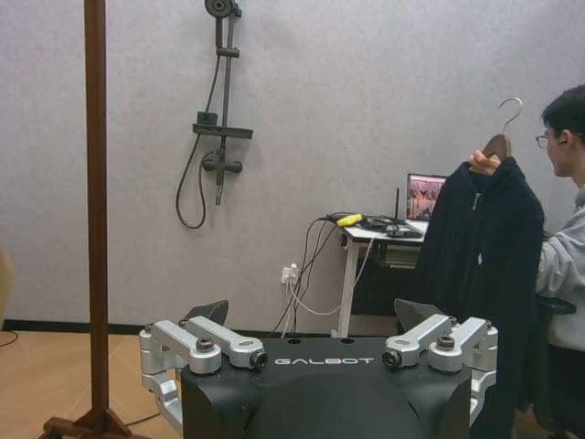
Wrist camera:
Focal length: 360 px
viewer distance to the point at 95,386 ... 112 centimetres
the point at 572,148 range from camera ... 102 centimetres
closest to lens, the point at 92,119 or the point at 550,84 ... the point at 92,119
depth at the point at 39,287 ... 183 centimetres
